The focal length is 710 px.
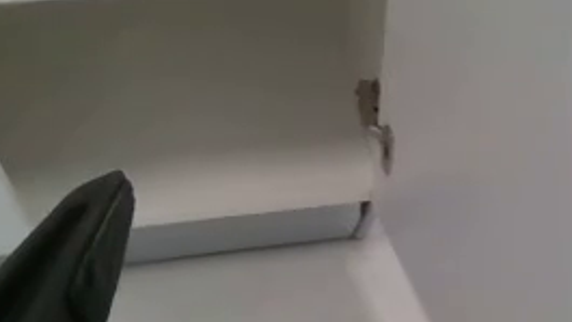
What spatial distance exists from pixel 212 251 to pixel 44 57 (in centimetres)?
32.3

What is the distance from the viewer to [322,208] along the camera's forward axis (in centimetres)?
82.3

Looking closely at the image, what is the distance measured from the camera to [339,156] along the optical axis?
79.6cm

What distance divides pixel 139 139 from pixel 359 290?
1.015ft

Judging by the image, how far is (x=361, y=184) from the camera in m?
0.775

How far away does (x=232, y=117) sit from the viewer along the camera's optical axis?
0.842 metres

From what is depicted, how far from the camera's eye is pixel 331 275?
837mm

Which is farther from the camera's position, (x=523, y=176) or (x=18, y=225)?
(x=18, y=225)

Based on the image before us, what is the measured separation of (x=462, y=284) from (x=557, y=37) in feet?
0.877

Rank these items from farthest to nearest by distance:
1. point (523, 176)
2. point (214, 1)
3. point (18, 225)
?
1. point (214, 1)
2. point (18, 225)
3. point (523, 176)

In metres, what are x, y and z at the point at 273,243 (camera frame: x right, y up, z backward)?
(-0.015, -0.102, -0.866)

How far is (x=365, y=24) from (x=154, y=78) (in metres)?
0.301

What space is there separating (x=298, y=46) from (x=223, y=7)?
0.124 meters

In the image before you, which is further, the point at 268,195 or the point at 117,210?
the point at 268,195

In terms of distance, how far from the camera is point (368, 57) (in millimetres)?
723

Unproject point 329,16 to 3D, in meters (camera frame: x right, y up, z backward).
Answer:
(0.058, 0.188, -0.933)

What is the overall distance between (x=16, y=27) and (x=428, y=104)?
0.615 metres

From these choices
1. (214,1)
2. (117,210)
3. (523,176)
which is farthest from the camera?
(214,1)

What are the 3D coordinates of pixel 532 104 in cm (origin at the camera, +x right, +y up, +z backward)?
(14.1, 3.2, -39.4)

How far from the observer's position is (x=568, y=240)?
15.16 inches

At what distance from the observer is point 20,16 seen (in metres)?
0.961

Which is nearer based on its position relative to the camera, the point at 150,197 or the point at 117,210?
the point at 117,210

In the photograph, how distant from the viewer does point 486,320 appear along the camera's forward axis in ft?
1.738
